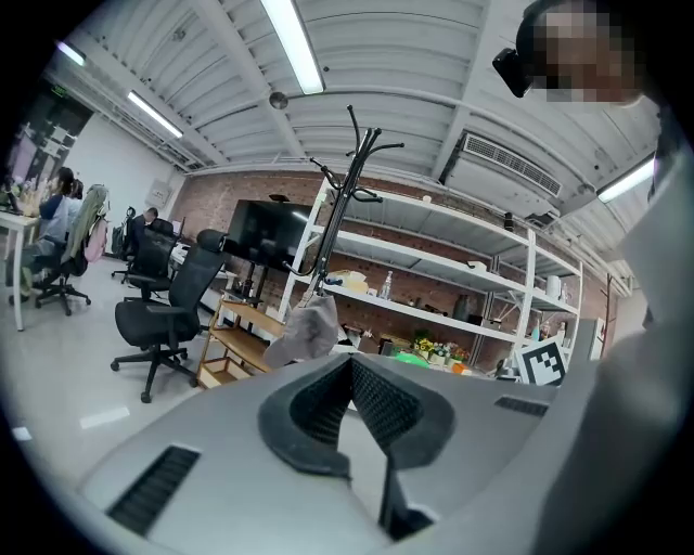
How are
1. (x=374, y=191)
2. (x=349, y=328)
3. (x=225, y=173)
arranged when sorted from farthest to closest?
1. (x=225, y=173)
2. (x=349, y=328)
3. (x=374, y=191)

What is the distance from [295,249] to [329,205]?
32.87 inches

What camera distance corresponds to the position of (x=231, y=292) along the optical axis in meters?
1.54

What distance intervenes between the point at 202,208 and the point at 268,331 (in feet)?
10.63

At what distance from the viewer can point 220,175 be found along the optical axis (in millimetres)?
2461

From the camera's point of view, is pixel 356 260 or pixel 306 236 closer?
pixel 306 236

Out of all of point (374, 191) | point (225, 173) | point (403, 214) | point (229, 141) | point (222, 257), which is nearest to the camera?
point (222, 257)

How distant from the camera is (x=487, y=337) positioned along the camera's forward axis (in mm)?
1473

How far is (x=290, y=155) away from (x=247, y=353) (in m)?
2.77

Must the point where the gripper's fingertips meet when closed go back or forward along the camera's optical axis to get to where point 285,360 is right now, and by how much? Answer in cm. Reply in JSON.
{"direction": "forward", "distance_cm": 27.4}

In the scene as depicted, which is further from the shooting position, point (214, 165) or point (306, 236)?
point (214, 165)

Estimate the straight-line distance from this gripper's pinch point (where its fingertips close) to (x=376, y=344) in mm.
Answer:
1117

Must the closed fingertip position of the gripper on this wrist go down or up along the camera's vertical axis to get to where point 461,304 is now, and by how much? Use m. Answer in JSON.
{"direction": "down", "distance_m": 0.176}

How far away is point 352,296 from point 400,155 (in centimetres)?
193.8

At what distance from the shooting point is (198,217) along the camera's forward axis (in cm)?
238.6

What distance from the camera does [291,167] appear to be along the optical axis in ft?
6.85

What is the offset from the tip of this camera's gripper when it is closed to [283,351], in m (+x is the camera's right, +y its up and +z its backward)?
(-0.171, -0.143, -0.269)

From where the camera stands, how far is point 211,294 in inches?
82.94

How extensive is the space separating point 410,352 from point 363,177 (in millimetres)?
2107

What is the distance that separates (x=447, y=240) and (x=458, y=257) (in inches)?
9.71

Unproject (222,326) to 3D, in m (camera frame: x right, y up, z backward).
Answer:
(-1.746, -0.728, -1.911)

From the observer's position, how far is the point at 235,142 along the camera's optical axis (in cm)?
204.9

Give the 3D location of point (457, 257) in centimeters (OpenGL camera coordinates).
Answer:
(125.0, 20.1, -166.5)

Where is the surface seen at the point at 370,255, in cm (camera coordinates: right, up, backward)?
(23.1, 20.2, -164.9)

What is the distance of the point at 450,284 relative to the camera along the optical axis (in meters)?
1.64

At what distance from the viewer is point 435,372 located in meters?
0.08

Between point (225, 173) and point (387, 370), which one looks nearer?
point (387, 370)
